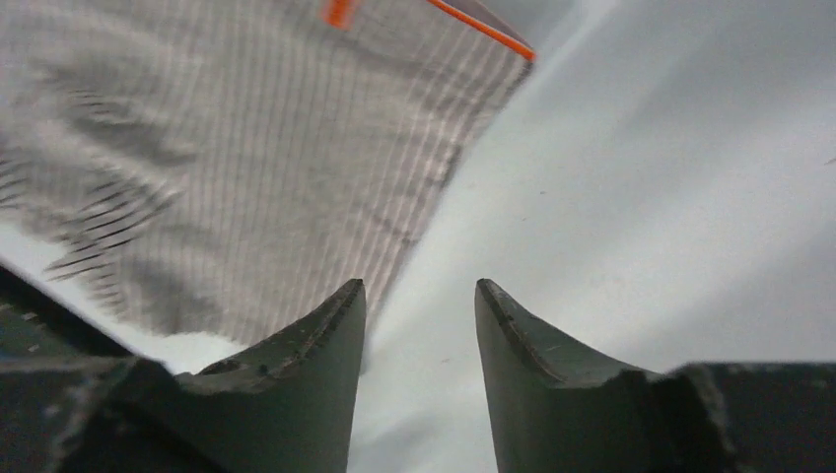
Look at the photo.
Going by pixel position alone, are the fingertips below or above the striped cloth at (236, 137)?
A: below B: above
A
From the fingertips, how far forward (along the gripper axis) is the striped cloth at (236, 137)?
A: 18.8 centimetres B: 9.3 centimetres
B
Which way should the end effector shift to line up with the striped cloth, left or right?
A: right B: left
B
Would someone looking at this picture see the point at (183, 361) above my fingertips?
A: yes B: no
B
